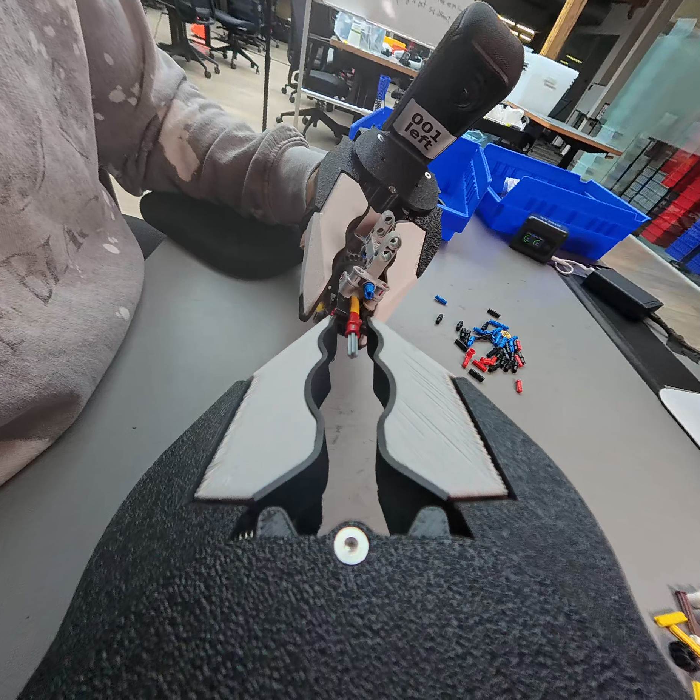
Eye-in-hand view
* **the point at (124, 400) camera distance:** 0.198 m
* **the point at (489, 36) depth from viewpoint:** 0.150 m
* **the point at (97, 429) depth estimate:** 0.182 m
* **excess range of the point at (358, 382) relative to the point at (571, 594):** 0.208 m
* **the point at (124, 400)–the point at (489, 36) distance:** 0.290 m
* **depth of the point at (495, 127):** 2.110 m
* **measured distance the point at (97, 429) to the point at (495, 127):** 2.767 m
